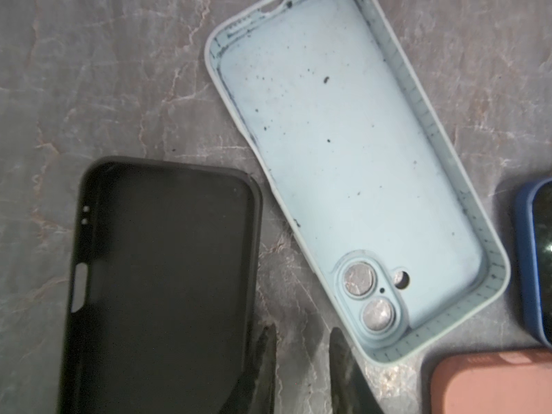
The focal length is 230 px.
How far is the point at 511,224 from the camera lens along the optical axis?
0.10 metres

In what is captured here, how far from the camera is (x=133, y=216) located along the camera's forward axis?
112 mm

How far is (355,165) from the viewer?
10.1cm

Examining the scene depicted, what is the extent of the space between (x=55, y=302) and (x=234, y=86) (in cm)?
12.1

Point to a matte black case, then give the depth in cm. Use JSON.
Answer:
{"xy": [166, 286], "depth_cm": 11.1}

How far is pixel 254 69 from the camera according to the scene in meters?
0.10

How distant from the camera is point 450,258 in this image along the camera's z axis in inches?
3.84

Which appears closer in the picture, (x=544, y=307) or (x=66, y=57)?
(x=544, y=307)

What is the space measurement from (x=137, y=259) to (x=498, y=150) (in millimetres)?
172

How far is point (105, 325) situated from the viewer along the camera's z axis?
11.4 centimetres

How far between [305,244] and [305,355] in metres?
0.05

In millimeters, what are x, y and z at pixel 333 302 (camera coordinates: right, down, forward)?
(26, 40, 102)

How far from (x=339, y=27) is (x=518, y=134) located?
0.10 meters

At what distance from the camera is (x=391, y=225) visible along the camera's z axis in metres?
0.10

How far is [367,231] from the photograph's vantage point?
10.1 centimetres

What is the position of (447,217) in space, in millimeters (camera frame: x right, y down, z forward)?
(79, 5, 97)
